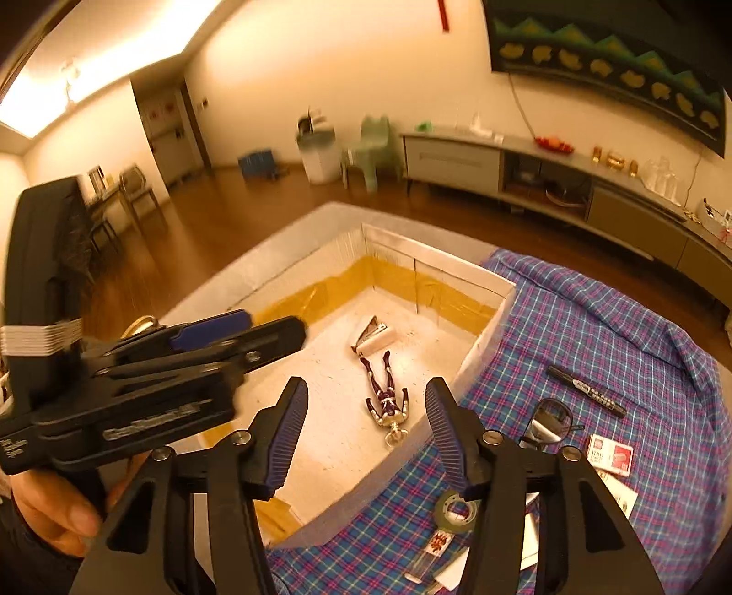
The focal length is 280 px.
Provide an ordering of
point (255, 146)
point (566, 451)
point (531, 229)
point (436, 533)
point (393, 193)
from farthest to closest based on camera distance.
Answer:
1. point (255, 146)
2. point (393, 193)
3. point (531, 229)
4. point (436, 533)
5. point (566, 451)

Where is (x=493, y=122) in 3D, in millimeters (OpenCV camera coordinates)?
(767, -1125, 1283)

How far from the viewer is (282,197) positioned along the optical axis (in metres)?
2.17

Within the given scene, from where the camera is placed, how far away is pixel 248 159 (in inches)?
108.45

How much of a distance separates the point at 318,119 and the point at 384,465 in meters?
2.48

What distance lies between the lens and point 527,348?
333 mm

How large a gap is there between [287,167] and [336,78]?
4.426 feet

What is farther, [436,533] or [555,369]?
[555,369]

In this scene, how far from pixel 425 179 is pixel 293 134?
5.678 feet

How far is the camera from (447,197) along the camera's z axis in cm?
170.6

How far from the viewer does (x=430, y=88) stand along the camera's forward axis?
136.7 cm

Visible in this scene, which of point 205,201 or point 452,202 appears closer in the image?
point 452,202

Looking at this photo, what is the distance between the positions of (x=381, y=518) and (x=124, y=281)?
8.833ft

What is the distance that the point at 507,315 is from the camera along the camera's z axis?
0.28m

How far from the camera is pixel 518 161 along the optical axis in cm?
130.1

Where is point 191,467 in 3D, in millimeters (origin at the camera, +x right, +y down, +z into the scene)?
(-51, 46, 62)

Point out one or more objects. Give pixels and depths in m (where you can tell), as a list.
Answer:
- pink stapler (373,337): 0.357 m
- blue plaid cloth (618,330)
- tape roll (455,511): 0.212 m
- black marker (586,392): 0.257 m
- red-white staple box (611,456)
- white box (485,339): 0.221 m

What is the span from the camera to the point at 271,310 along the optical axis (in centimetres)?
32.8
